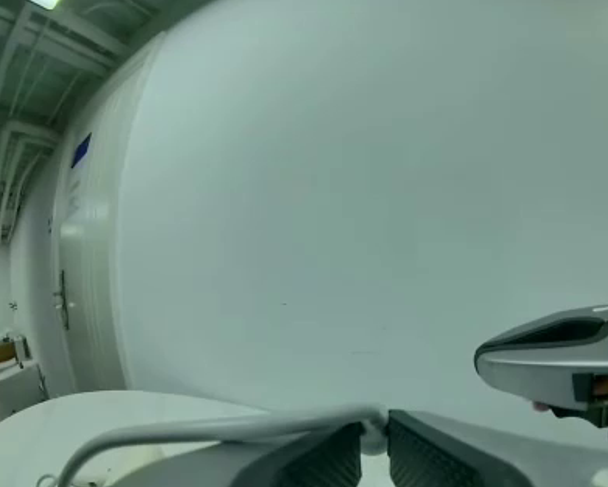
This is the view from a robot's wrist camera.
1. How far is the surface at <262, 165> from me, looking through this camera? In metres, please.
0.508 meters
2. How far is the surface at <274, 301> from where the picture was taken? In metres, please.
0.465 meters
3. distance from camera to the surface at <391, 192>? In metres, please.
0.387 meters
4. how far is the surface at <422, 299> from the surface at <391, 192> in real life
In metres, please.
0.192 meters
